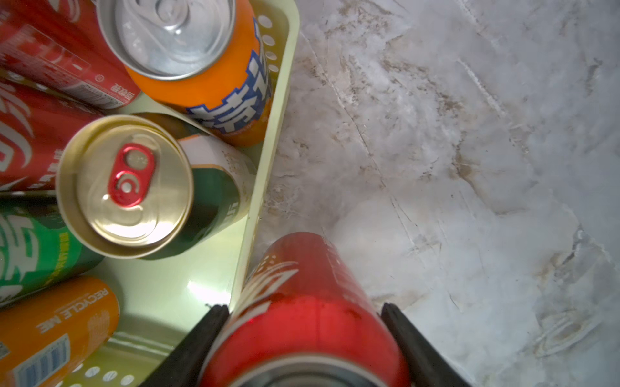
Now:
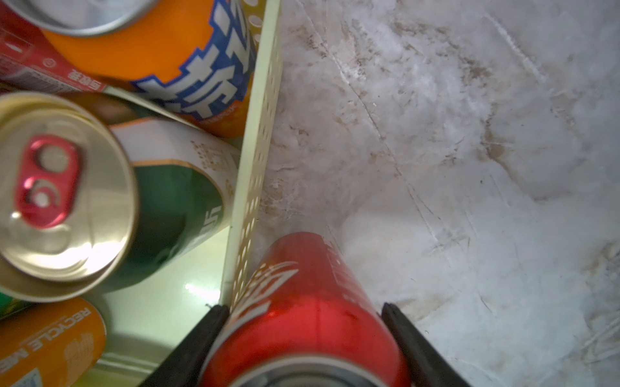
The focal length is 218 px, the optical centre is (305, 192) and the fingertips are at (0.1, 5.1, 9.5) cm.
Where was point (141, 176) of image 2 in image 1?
[195, 175]
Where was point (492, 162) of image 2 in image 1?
[461, 180]
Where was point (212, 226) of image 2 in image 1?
[231, 217]
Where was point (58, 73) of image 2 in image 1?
[104, 86]
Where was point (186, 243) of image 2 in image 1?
[215, 227]
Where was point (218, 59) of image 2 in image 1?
[247, 93]
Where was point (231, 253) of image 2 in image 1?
[247, 239]
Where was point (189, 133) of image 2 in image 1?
[219, 144]
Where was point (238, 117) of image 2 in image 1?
[253, 132]
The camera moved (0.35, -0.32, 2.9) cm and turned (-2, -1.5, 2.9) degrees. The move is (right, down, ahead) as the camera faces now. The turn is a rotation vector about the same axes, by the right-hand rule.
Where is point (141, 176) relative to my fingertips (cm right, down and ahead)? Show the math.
Same point in image 1: (195, 175)
Lens distortion: small
Without the rotation = (195, 175) rotated by (2, 1.5, -2.9) degrees = (201, 173)
Parallax in x = 201 − 141 = 60 px
Pixels from centre = 201 − 305 = -104 px
Depth = (focal length × move right − pixels from centre × move ahead) / parallax = (218 × 0.35 − (-104) × 2.9) / 60 = (76.3 − (-301.6)) / 60 = 377.9 / 60 = 6.3 cm
Right of the camera = (x − centre x) × depth / focal length = (141 − 305) × 6.3 / 218 = -4.7 cm
Down from the camera = (y − centre y) × depth / focal length = (176 − 192) × 6.3 / 218 = -0.5 cm
From the fingertips = (right, down, depth) − fingertips = (-4.7, -0.5, 6.3) − (0.1, 5.1, 9.5) = (-4.8, -5.6, -3.2) cm
Would closing now pinch that exact spot? no
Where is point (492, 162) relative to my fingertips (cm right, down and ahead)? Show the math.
Same point in image 1: (461, 180)
Lens distortion: small
Without the rotation = (461, 180) rotated by (2, 1.5, -2.9) degrees = (469, 164)
Parallax in x = 469 − 492 = -23 px
Pixels from centre = 469 − 305 = 164 px
Depth = (focal length × move right − pixels from centre × move ahead) / parallax = (218 × 0.35 − 164 × 2.9) / (-23) = (76.3 − 475.6) / (-23) = -399.3 / (-23) = 17.4 cm
Right of the camera ≈ 15.0 cm
Down from the camera ≈ -2.2 cm
From the fingertips = (right, down, depth) − fingertips = (15.0, -2.2, 17.4) − (0.1, 5.1, 9.5) = (14.9, -7.3, 7.9) cm
Would closing now pinch that exact spot? no
